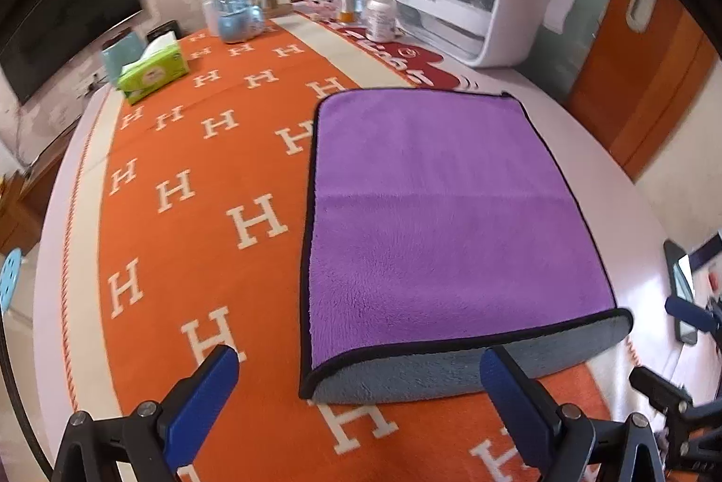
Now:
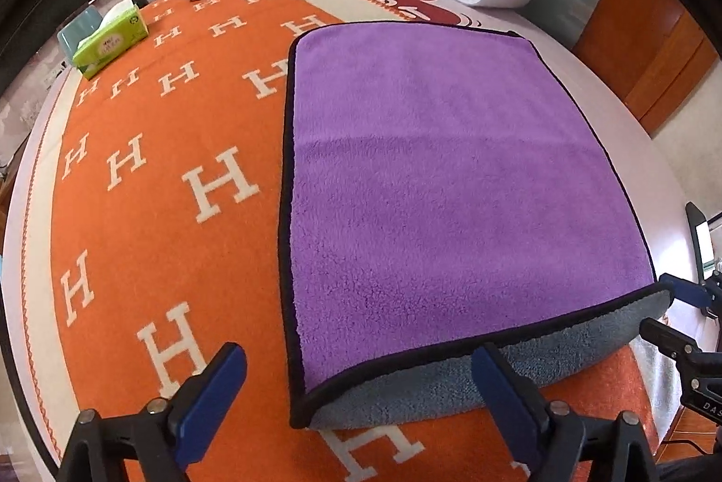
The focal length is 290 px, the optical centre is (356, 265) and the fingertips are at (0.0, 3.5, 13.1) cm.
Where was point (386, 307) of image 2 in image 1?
[373, 318]
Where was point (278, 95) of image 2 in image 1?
[304, 154]
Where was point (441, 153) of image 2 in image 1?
[425, 210]
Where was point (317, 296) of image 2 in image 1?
[326, 308]
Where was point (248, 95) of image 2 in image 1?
[280, 150]
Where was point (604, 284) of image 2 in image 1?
[556, 311]
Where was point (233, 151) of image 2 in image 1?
[268, 196]
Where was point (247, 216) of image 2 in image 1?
[277, 248]
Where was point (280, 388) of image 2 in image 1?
[292, 370]
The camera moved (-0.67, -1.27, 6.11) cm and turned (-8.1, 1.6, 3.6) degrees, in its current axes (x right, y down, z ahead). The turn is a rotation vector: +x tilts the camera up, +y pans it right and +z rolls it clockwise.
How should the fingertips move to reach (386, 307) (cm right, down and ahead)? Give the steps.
Match in image 1: (373, 318)
Lens distortion: small
With the camera's turn undone = (373, 318) rotated by (8.1, -1.6, -3.6) degrees = (367, 276)
Shift in y = 276 - 307 = -31 px
Pixels from centre = 276 - 265 = 11 px
Depth = (focal length * move down - pixels from centre * move ahead) / shift = (290 * (-1.27) - 11 * 6.11) / (-31) = (-368.3 - 67.21) / (-31) = -435.51 / (-31) = 14.0 cm
Right of the camera = (x - centre x) * depth / focal length = (386 - 356) * 14.0 / 290 = 1.4 cm
Down from the camera = (y - centre y) * depth / focal length = (307 - 265) * 14.0 / 290 = 2.0 cm
Offset = (right, down, depth) - fingertips = (1.4, 2.0, 14.0) - (0.0, 3.5, 13.1) = (1.4, -1.5, 0.9) cm
Between the fingers? maybe
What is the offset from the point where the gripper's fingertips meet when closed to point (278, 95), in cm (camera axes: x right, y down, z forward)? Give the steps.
Match in image 1: (304, 154)
Lens distortion: too large to triangulate
Estimated depth: about 19.5 cm
Right of the camera: about -6.1 cm
Down from the camera: about -13.5 cm
Offset = (right, down, depth) - fingertips = (-6.1, -13.5, 19.5) - (0.0, 3.5, 13.1) = (-6.1, -17.0, 6.4) cm
Between the fingers? no
